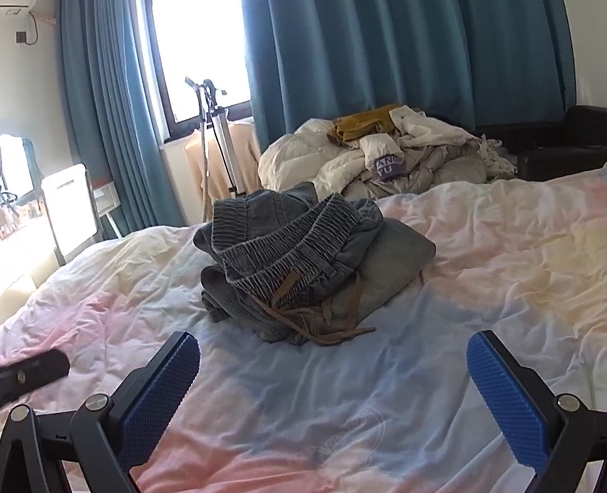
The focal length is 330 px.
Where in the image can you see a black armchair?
[582, 143]

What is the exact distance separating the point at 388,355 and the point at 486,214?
34.8 cm

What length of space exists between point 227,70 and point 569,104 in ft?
6.348

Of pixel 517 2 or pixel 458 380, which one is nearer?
pixel 458 380

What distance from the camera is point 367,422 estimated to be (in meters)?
0.252

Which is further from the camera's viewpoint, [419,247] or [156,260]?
[156,260]

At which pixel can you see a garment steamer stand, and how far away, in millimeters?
(229, 150), 1381 millimeters

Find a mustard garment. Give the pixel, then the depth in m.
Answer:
(365, 124), 1.107 m

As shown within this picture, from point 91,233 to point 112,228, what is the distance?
45.2 cm

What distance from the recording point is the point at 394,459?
0.212 meters

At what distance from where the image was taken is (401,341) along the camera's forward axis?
1.070 ft

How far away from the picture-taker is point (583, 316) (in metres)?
0.274

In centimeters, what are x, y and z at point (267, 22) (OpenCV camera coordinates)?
(-20.0, -109.1, 131.0)

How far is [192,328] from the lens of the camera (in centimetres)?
44.2

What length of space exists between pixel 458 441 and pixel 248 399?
8.05 inches

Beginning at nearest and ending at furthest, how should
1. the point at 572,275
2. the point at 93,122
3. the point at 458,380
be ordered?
the point at 458,380 → the point at 572,275 → the point at 93,122

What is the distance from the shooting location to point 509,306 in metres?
0.332

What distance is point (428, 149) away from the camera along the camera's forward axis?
3.368ft

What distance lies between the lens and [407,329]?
13.49 inches

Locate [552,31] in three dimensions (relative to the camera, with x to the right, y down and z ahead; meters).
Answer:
(1.280, -1.140, 1.036)
